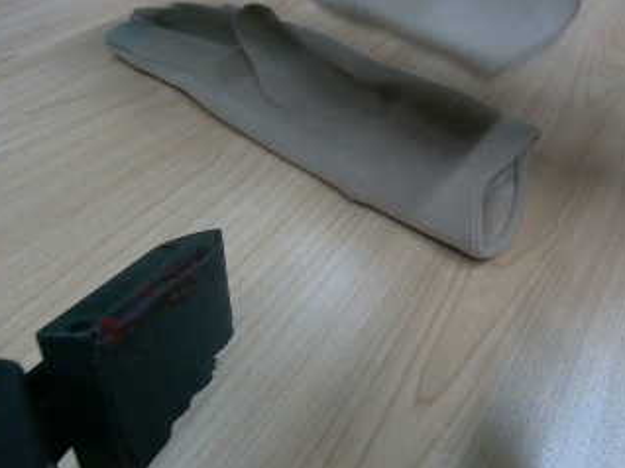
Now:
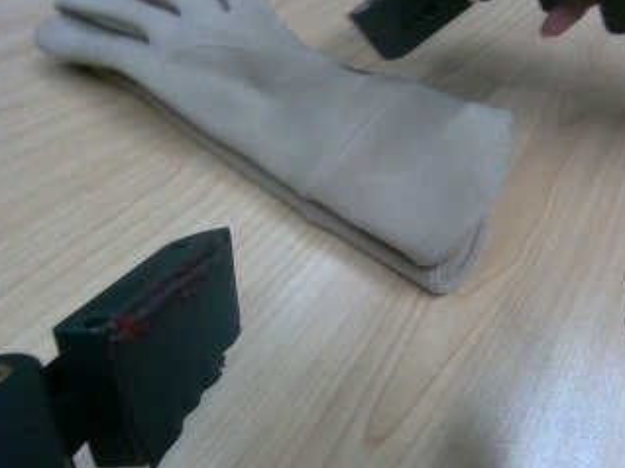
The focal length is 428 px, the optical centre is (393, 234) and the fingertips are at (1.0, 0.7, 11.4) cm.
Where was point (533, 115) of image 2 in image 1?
[560, 93]
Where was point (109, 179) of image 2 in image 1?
[154, 165]
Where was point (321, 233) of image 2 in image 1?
[362, 209]
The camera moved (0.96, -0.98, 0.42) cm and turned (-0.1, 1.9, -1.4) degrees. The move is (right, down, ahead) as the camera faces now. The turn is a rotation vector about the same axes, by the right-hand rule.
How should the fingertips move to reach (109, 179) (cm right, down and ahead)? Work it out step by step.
In image 1: (154, 165)
Lens distortion: small
Without the rotation = (154, 165) rotated by (0.1, -1.9, 1.4) degrees = (137, 157)
Shift in x = 137 - 109 = 28 px
Pixels from centre = 137 - 393 = -256 px
Depth = (focal length * move right - pixels from centre * move ahead) / shift = (428 * 0.96 - (-256) * 0.42) / 28 = (410.88 - (-107.52)) / 28 = 518.4 / 28 = 18.5 cm
Right of the camera = (x - centre x) * depth / focal length = (109 - 393) * 18.5 / 428 = -12.3 cm
Down from the camera = (y - centre y) * depth / focal length = (179 - 234) * 18.5 / 428 = -2.4 cm
From the fingertips = (right, down, depth) - fingertips = (-12.3, -2.4, 18.5) - (1.0, 0.7, 11.4) = (-13.3, -3.1, 7.1) cm
Between the fingers? no
